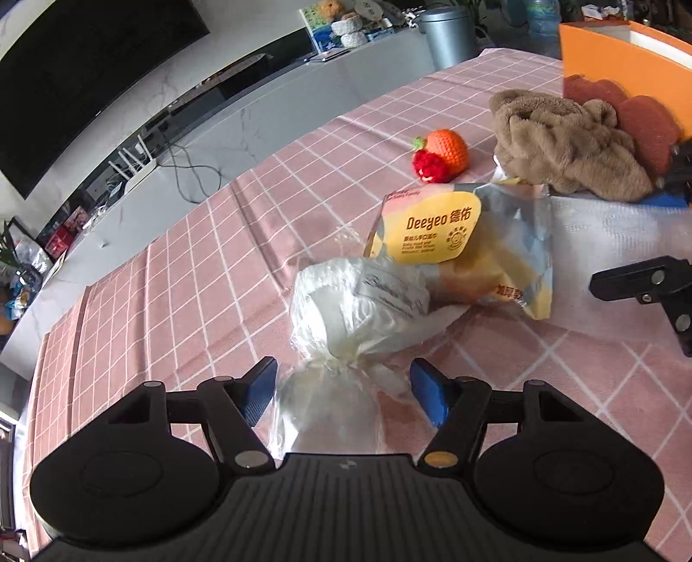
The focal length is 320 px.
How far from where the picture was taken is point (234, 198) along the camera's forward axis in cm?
37.1

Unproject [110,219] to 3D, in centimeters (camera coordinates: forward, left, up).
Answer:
(114.1, 107.1, 31.0)

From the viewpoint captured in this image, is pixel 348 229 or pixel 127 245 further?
pixel 127 245

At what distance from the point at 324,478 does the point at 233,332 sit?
0.200 metres

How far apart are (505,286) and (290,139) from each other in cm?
139.6

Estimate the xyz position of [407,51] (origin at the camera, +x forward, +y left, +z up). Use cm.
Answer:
(123.0, -28.4, 114.2)

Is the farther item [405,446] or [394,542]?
[405,446]

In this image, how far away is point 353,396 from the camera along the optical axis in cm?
11.9

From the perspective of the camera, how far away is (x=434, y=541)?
0.129ft

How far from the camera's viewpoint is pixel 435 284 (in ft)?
0.519

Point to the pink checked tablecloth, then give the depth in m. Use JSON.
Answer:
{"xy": [181, 276], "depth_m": 0.316}

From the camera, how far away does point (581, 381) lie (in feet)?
0.420

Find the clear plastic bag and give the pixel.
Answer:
(359, 302)

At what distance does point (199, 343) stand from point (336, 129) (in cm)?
31.2

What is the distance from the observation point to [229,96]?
1.286 meters

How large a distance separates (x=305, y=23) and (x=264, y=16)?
0.684 feet

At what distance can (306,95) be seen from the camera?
1.217m

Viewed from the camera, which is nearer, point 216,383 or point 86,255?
point 216,383

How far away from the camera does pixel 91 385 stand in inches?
10.76

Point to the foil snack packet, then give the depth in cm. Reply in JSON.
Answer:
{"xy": [467, 247], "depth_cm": 15.6}
